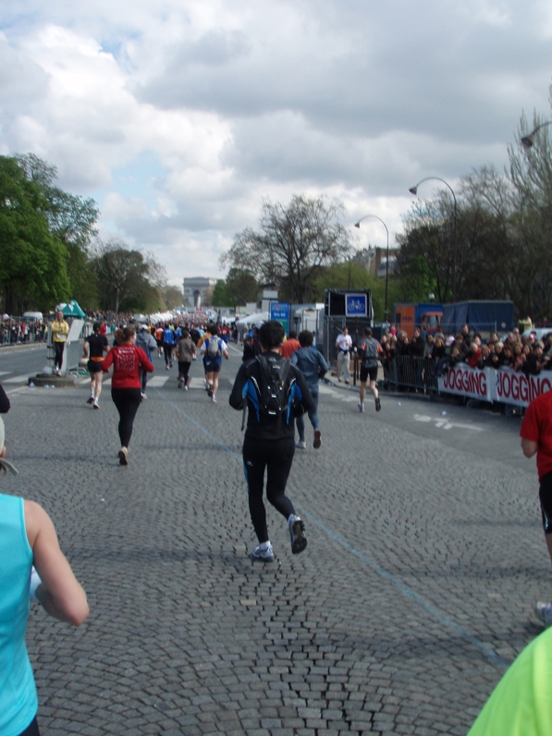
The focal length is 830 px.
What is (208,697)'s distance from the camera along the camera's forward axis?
394cm

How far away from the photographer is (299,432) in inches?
488

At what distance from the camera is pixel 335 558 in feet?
21.3

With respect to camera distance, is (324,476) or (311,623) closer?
(311,623)

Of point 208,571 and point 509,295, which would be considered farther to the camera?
point 509,295

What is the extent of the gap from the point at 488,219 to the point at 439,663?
192ft

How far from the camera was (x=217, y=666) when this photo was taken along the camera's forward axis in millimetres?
4307

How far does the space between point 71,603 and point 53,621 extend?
3114mm

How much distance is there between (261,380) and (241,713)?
2.89m

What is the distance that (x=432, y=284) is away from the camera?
6901cm

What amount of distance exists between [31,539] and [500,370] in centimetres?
1703

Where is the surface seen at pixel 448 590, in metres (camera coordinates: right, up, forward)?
(1.20, -1.55, 5.74)

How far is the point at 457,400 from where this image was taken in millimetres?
21246

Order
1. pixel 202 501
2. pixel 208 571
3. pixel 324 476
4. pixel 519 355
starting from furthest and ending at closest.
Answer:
pixel 519 355
pixel 324 476
pixel 202 501
pixel 208 571

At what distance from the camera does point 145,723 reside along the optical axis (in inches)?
145

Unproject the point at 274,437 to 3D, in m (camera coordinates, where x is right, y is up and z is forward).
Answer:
(-0.01, -0.52, 6.24)

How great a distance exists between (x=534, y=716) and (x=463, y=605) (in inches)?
176

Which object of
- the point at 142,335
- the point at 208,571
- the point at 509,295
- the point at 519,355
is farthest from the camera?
the point at 509,295

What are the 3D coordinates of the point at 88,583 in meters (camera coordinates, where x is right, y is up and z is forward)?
(-1.30, -1.49, 5.74)

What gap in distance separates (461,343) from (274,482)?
627 inches

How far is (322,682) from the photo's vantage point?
13.5 ft

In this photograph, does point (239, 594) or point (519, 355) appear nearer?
point (239, 594)

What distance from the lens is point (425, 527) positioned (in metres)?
7.68
